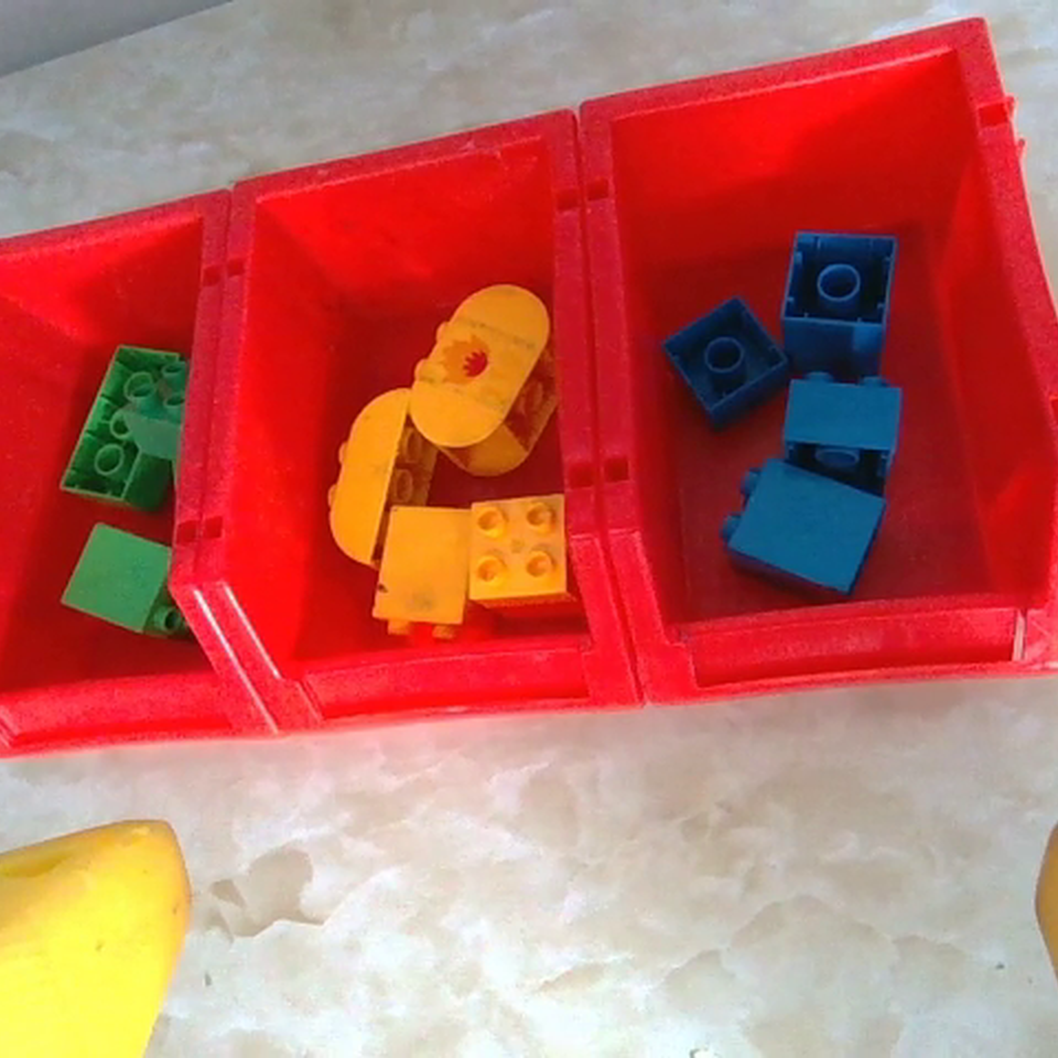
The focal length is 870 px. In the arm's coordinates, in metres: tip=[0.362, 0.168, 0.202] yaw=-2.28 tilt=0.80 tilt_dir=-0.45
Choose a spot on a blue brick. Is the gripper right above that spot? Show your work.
Blue brick: pixel (728, 358)
Spot straight below the gripper: (766, 834)
Error right in the image ~ -0.002 m
Error up in the image ~ 0.155 m
Image right, in the arm's axes = (cos(yaw), sin(yaw)) = (cos(-2.28), sin(-2.28)) = (-0.651, -0.759)
Image up, in the arm's axes = (-sin(yaw), cos(yaw)) = (0.759, -0.651)
Move = error right * image right + error up * image up = -0.002 * (-0.651, -0.759) + 0.155 * (0.759, -0.651) = (0.119, -0.099) m
Target = tip + move = (0.362, 0.168) + (0.119, -0.099) = (0.481, 0.069) m
Distance to move = sqrt(0.119**2 + (-0.099)**2) = 0.155 m
Lined up (within 0.02 m)? 0.155 >= 0.02, so no
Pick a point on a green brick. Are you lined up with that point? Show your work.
Green brick: pixel (115, 585)
Spot straight below the gripper: (766, 834)
Error right in the image ~ -0.223 m
Error up in the image ~ 0.086 m
Image right, in the arm's axes = (cos(yaw), sin(yaw)) = (cos(-2.28), sin(-2.28)) = (-0.651, -0.759)
Image up, in the arm's axes = (-sin(yaw), cos(yaw)) = (0.759, -0.651)
Move = error right * image right + error up * image up = -0.223 * (-0.651, -0.759) + 0.086 * (0.759, -0.651) = (0.210, 0.113) m
Target = tip + move = (0.362, 0.168) + (0.210, 0.113) = (0.572, 0.281) m
Distance to move = sqrt(0.210**2 + 0.113**2) = 0.238 m
Lined up (within 0.02 m)? 0.238 >= 0.02, so no
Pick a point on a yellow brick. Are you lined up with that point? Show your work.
Yellow brick: pixel (516, 534)
Spot straight below the gripper: (766, 834)
Error right in the image ~ -0.067 m
Error up in the image ~ 0.090 m
Image right, in the arm's axes = (cos(yaw), sin(yaw)) = (cos(-2.28), sin(-2.28)) = (-0.651, -0.759)
Image up, in the arm's axes = (-sin(yaw), cos(yaw)) = (0.759, -0.651)
Move = error right * image right + error up * image up = -0.067 * (-0.651, -0.759) + 0.090 * (0.759, -0.651) = (0.112, -0.008) m
Target = tip + move = (0.362, 0.168) + (0.112, -0.008) = (0.474, 0.160) m
Distance to move = sqrt(0.112**2 + (-0.008)**2) = 0.112 m
Lined up (within 0.02 m)? 0.112 >= 0.02, so no
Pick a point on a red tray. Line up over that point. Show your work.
Red tray: pixel (303, 285)
Spot straight below the gripper: (766, 834)
Error right in the image ~ -0.146 m
Error up in the image ~ 0.186 m
Image right, in the arm's axes = (cos(yaw), sin(yaw)) = (cos(-2.28), sin(-2.28)) = (-0.651, -0.759)
Image up, in the arm's axes = (-sin(yaw), cos(yaw)) = (0.759, -0.651)
Move = error right * image right + error up * image up = -0.146 * (-0.651, -0.759) + 0.186 * (0.759, -0.651) = (0.236, -0.010) m
Target = tip + move = (0.362, 0.168) + (0.236, -0.010) = (0.598, 0.158) m
Distance to move = sqrt(0.236**2 + (-0.010)**2) = 0.236 m
Lined up before the move (within 0.02 m)? 0.236 >= 0.02, so no
